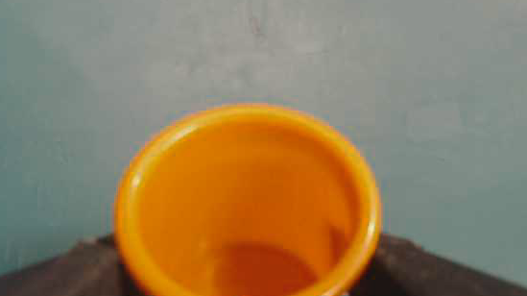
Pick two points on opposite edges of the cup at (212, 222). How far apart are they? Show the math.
Real span ≈ 5.1 cm
Edge pixels: (124, 177), (344, 291)
Apparent span = √((344 - 124)² + (291 - 177)²) = 248 px
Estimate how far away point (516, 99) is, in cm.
27.5
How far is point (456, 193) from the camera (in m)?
0.251
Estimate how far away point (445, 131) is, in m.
0.267
